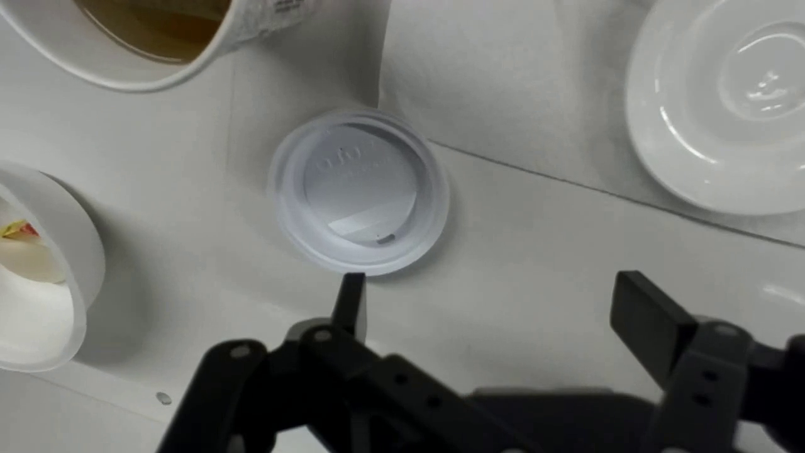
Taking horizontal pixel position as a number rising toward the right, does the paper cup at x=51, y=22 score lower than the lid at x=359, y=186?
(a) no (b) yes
(b) yes
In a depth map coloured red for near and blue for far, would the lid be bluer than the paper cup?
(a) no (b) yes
(b) yes
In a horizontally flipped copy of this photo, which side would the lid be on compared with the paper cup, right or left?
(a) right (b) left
(b) left
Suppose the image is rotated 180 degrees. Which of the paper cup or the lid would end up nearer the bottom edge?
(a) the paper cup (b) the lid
(a) the paper cup
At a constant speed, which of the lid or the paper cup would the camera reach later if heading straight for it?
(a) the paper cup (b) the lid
(b) the lid
